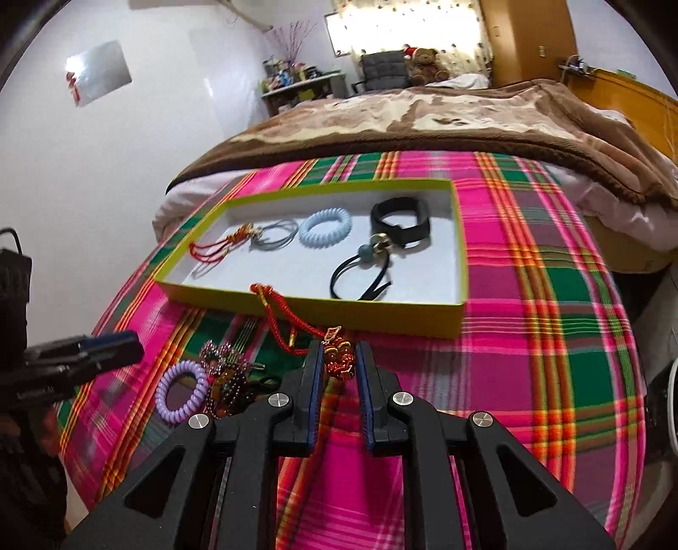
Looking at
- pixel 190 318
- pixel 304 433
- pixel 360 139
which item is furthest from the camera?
pixel 360 139

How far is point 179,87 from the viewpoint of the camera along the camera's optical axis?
1.15m

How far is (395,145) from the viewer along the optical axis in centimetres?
46.7

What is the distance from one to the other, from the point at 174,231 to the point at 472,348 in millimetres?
441

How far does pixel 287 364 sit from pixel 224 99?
2.26 metres

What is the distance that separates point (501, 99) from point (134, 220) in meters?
2.15

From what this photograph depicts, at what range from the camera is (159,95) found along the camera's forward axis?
1.04 m

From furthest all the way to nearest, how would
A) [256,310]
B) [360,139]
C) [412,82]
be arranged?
[412,82], [360,139], [256,310]

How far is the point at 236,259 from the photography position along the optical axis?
0.26 meters

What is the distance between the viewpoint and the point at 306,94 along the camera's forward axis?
203.7 cm

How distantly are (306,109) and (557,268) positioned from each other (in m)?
1.51

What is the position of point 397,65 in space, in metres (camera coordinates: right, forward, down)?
(0.537, 1.665, -1.943)

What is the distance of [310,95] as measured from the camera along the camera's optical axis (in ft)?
6.69

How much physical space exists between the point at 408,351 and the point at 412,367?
0.01 metres

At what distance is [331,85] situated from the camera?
1823 mm

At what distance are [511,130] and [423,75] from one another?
1.82 meters

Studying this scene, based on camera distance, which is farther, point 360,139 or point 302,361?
point 360,139

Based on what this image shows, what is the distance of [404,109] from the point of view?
3.037 ft

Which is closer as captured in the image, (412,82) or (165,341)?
(165,341)

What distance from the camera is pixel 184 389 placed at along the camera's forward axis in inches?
6.37

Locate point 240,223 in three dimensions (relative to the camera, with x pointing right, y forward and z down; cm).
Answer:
(-12.6, 31.7, -7.9)

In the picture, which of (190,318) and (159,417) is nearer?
(159,417)

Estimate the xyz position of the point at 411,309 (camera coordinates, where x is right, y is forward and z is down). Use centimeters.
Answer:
(3.9, 13.3, 1.3)
